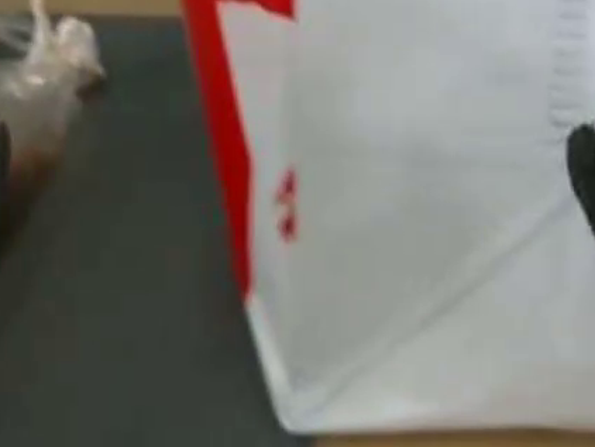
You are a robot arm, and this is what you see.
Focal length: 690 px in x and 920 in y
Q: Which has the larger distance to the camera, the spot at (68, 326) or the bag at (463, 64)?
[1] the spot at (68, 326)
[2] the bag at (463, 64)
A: 1
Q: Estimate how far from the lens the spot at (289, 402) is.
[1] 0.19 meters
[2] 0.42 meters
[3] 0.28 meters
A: 3
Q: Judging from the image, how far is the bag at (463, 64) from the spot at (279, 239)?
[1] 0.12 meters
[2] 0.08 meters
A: 2
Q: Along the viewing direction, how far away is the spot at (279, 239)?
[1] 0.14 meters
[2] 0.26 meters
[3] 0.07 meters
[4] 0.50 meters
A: 2
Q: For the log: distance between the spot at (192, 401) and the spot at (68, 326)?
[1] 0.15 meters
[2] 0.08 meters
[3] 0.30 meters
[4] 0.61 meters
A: 2
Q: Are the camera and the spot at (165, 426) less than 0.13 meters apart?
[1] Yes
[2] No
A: 2
